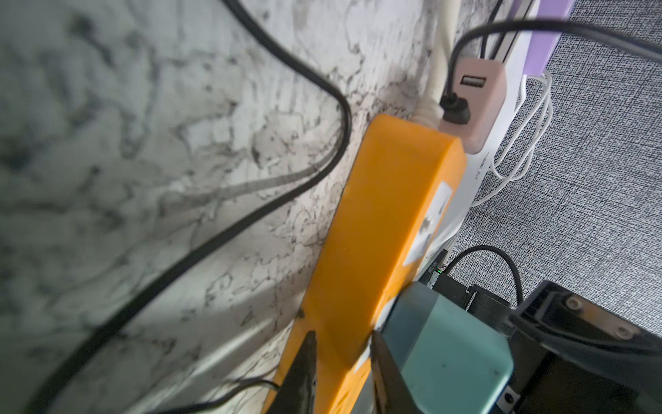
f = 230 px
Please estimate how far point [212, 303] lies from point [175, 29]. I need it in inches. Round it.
That's roughly 2 in.

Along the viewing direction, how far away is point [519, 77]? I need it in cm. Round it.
25 cm.

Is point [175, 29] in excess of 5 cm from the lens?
no

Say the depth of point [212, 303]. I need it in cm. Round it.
Depth: 6 cm.

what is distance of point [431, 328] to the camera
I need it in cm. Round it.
Depth: 9 cm.

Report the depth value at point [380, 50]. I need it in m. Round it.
Close to 0.07 m.

